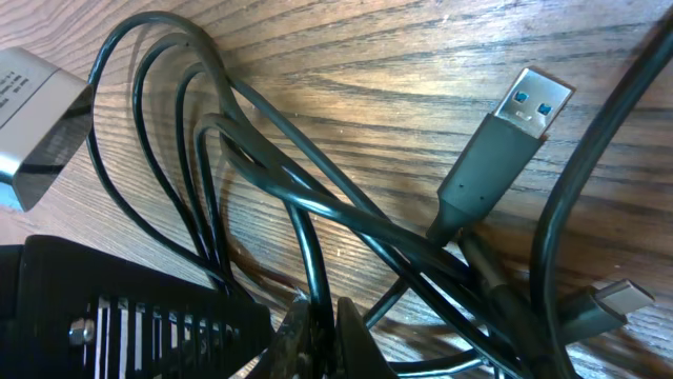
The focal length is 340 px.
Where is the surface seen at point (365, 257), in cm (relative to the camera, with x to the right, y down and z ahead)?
(1.2, 2.6, 12.8)

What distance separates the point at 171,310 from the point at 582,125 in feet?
0.41

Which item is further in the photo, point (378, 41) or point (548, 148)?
point (378, 41)

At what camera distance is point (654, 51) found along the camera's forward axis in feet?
0.23

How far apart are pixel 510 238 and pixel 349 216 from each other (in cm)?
4.9

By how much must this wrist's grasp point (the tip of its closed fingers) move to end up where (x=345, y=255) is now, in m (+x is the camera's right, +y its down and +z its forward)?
(0.005, -0.009, 0.039)

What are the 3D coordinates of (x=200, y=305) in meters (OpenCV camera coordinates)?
(-0.045, 0.040, 0.115)

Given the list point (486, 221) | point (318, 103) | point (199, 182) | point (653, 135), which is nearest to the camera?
point (653, 135)

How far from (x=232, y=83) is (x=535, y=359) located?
0.13 metres

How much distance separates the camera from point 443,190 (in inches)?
3.73

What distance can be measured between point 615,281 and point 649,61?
0.05m

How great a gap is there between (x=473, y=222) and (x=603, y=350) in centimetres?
4.6

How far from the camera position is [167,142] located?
19.4 centimetres

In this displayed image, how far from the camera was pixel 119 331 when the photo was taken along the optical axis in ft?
0.31

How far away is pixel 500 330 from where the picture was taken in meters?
0.09

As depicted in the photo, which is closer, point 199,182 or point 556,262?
point 556,262

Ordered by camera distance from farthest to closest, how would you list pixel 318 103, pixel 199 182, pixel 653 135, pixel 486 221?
pixel 199 182 > pixel 318 103 > pixel 486 221 > pixel 653 135

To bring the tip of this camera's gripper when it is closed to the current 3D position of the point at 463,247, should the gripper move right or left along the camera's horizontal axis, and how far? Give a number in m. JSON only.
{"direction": "right", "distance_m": 0.037}

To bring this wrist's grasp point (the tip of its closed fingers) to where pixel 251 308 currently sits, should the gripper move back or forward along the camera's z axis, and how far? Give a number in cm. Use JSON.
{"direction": "forward", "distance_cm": 3.9}

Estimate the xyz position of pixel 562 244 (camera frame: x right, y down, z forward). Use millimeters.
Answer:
(60, 15, 89)

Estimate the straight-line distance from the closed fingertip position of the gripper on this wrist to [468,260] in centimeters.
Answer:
4.1

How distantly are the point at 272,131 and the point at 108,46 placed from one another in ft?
0.41

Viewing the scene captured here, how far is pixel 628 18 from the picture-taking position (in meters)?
0.07

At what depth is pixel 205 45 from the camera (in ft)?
0.46

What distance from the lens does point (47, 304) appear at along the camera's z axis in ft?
0.27

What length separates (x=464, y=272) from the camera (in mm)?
92
